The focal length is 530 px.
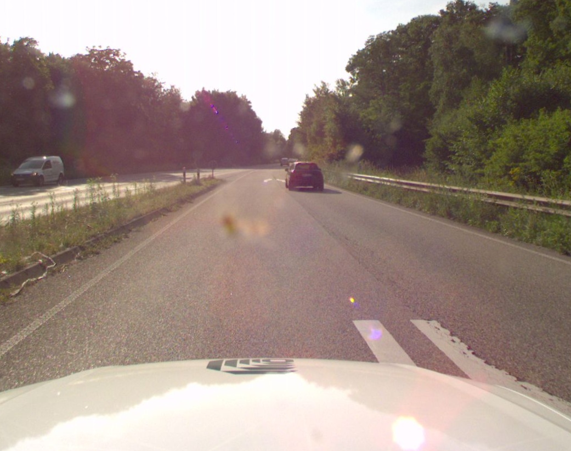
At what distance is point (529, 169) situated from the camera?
24.3 metres

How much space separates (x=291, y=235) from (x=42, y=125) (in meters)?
39.1

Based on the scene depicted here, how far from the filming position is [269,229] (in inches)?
468

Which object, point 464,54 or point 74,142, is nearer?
point 464,54

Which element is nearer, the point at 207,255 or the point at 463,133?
the point at 207,255

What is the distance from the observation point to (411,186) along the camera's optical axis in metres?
18.9

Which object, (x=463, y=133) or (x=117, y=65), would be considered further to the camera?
(x=117, y=65)

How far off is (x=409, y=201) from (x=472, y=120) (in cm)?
1583

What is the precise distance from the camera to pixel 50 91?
144 ft

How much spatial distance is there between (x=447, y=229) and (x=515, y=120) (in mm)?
19563

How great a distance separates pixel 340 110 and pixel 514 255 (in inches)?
1773

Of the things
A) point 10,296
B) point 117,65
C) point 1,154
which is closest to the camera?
point 10,296

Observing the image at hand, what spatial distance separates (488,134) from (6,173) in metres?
30.5

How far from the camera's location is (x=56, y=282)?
6.70 metres

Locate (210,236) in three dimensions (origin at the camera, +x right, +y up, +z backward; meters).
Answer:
(-1.56, -0.19, -10.83)

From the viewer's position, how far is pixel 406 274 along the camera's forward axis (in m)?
7.55

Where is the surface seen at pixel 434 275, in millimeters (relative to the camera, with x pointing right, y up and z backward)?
(1976, -623, -7517)

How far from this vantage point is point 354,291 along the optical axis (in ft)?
21.3

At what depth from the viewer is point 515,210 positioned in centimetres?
1102

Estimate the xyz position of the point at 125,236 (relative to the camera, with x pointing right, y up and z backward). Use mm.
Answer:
(-3289, -203, -10678)

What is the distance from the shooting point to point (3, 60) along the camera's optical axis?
136 feet

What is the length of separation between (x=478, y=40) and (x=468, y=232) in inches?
1861

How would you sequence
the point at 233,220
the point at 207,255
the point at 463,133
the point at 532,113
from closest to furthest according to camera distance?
the point at 207,255 < the point at 233,220 < the point at 532,113 < the point at 463,133
